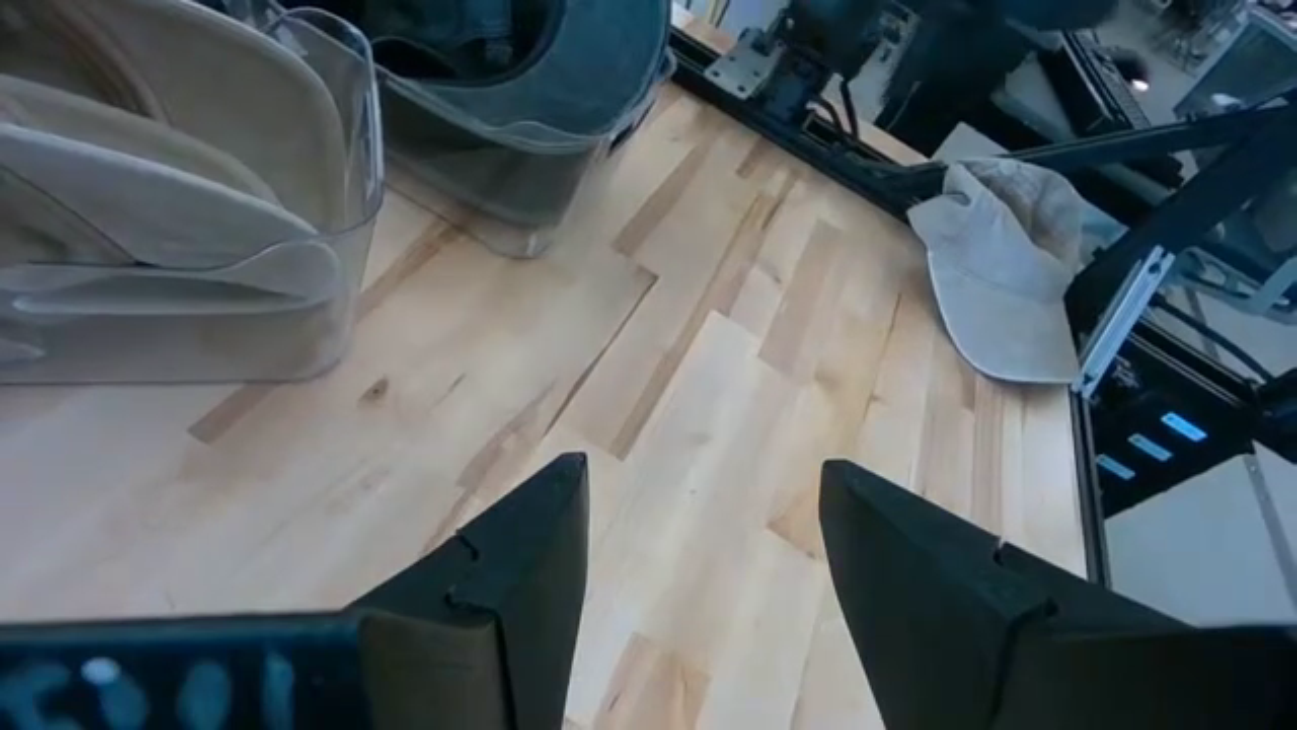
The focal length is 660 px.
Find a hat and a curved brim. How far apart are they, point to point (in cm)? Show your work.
Hat: at (998, 230), depth ≈ 60.0 cm
Curved brim: at (1010, 331), depth ≈ 61.9 cm
Difference across the image ≈ 9.4 cm
Depth difference = 61.9 - 60.0 = 1.9 cm
Distance = √(difference across the image² + depth difference²) = √(9.4² + 1.9²) = 9.6 cm
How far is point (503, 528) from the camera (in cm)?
7.7
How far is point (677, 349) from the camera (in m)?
0.460
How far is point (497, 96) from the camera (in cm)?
41.0
